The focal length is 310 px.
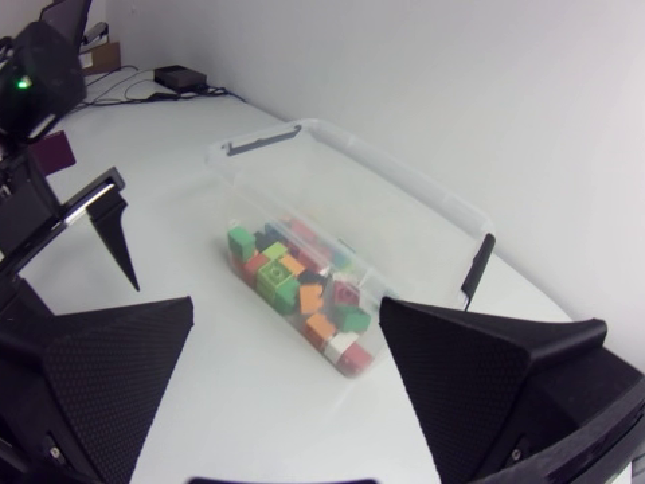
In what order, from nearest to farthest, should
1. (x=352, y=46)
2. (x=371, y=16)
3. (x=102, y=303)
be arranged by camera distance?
(x=102, y=303), (x=371, y=16), (x=352, y=46)

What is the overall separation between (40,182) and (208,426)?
0.263 meters

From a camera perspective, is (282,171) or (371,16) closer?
(282,171)

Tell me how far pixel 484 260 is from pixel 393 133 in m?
0.474

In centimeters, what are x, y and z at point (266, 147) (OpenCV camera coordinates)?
(-6.7, -11.5, 35.6)

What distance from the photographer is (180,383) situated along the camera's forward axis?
274 millimetres

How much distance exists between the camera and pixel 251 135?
0.328m

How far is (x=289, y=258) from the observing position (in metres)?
0.290

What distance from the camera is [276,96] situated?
812mm

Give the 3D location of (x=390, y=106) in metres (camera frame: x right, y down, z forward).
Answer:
(0.154, -0.292, 0.613)

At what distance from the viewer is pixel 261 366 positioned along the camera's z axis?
1.037ft

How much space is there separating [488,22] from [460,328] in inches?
23.42

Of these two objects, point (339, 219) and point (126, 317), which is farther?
point (339, 219)

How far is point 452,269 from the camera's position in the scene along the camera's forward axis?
0.343 m

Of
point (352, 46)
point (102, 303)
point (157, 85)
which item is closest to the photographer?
point (102, 303)

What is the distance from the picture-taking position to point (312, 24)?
62.2 centimetres

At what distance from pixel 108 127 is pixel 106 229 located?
0.673 meters

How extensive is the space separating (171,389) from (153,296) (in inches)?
5.02

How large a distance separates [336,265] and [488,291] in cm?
40.2

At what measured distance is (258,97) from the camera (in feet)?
2.810

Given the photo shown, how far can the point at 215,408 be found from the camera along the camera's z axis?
267mm

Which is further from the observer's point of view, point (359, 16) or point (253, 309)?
point (359, 16)

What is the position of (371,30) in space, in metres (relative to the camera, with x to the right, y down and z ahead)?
(0.119, -0.455, 0.544)
